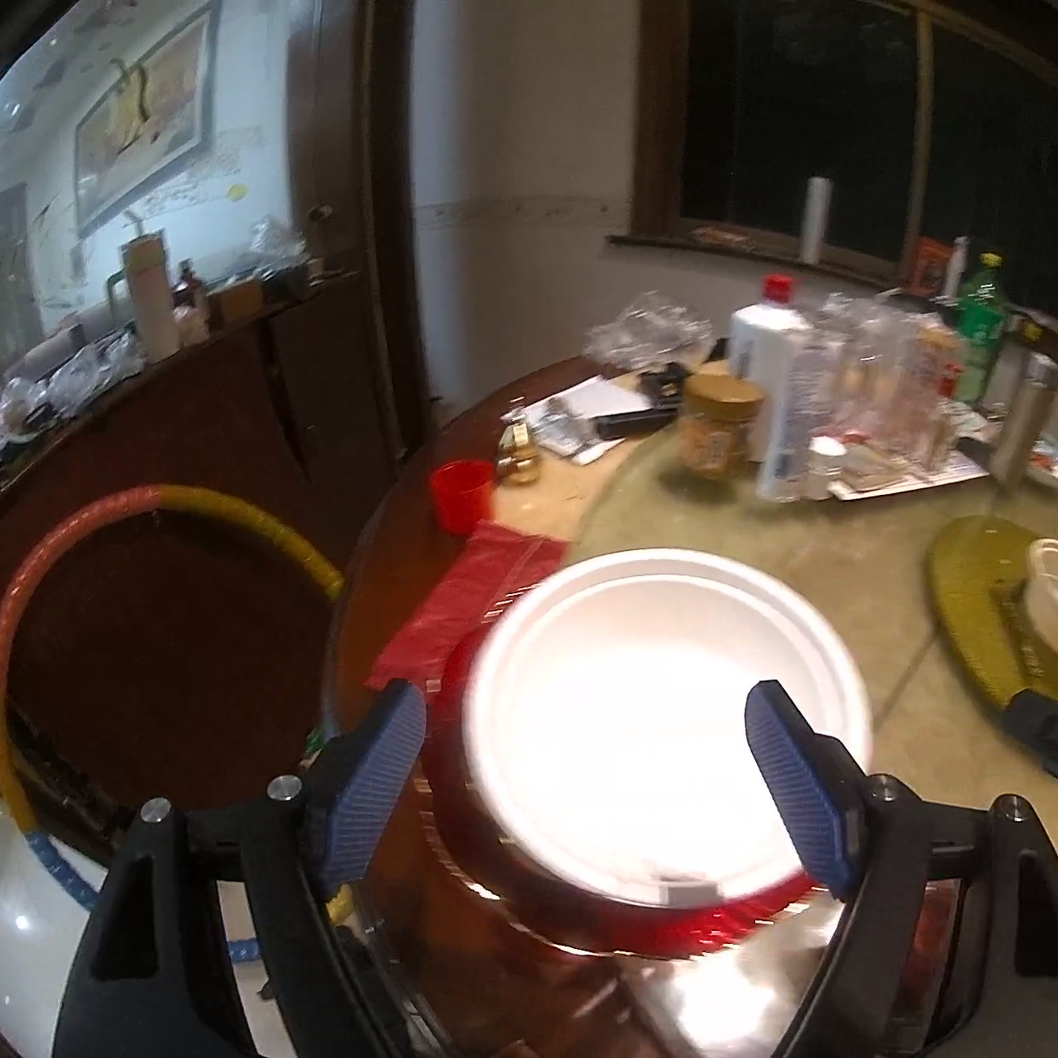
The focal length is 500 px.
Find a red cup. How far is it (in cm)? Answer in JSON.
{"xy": [461, 487], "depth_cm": 43.2}
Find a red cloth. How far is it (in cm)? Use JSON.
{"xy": [497, 563], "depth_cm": 37.9}
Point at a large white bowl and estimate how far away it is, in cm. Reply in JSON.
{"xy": [605, 747], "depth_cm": 19.5}
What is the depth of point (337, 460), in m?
1.254
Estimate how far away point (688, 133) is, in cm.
118.3
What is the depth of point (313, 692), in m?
1.042
